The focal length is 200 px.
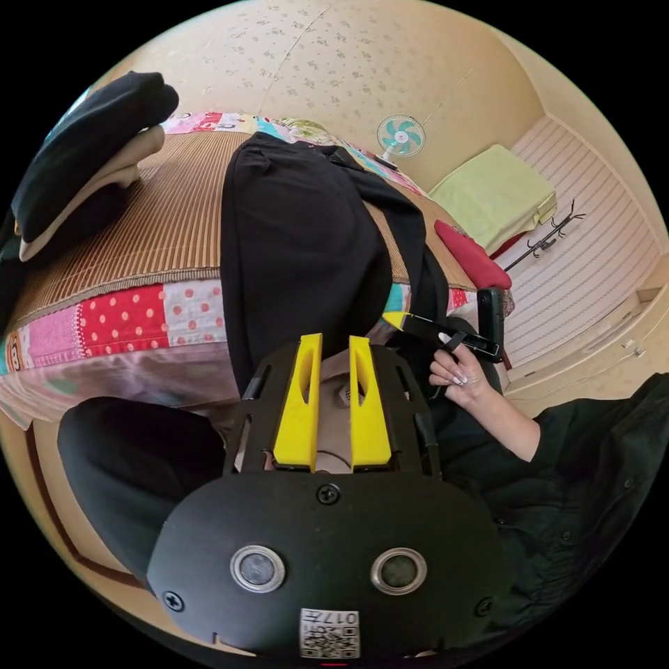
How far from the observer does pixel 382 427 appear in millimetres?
71

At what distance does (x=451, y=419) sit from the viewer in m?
0.348

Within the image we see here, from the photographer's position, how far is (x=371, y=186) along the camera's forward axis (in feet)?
1.576

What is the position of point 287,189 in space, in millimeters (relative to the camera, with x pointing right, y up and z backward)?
(-107, 317, -334)

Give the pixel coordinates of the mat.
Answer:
[167, 209]

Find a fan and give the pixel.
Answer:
[401,136]

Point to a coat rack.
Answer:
(547, 240)

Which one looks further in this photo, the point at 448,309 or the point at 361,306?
the point at 448,309

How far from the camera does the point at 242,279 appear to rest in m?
0.200

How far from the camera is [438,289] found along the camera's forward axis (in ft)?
1.365

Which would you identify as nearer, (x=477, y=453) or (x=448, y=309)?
(x=477, y=453)

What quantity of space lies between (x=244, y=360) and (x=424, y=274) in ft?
1.328

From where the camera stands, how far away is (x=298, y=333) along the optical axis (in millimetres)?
226

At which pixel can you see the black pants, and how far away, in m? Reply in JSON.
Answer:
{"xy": [300, 236], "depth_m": 0.270}

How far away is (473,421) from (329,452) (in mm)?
498

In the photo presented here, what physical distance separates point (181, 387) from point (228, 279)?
0.230m

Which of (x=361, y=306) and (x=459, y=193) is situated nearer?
(x=361, y=306)

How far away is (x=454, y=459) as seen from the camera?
281mm

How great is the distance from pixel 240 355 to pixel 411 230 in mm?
500

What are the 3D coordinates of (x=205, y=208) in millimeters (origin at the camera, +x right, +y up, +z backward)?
(-211, 212, -228)

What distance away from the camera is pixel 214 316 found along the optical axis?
0.198m

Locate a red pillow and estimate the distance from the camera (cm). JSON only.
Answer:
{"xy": [474, 258], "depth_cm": 60.6}
